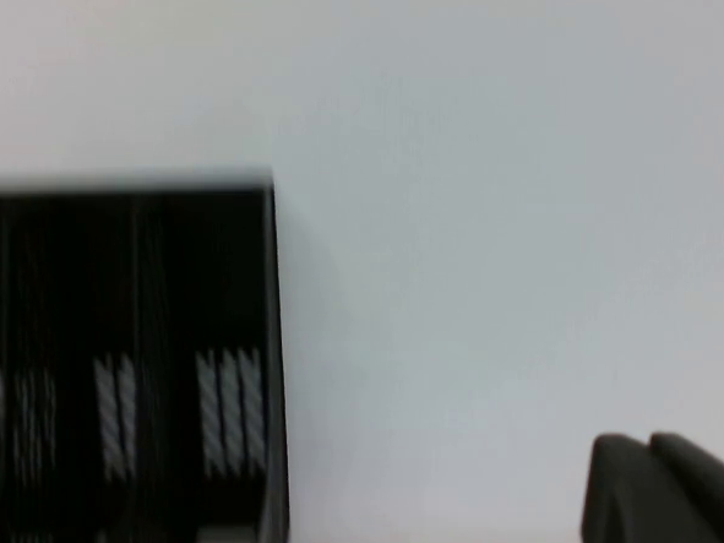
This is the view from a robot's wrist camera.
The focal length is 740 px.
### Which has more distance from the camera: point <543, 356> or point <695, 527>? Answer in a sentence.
I think point <543, 356>.

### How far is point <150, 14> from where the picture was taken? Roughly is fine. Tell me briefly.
0.54m or so.

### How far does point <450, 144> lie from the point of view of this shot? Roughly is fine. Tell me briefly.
Roughly 0.55m from the viewpoint.

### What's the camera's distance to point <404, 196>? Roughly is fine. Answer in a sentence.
I'd say 0.56m.

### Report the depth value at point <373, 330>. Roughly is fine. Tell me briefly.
Roughly 0.58m from the viewpoint.

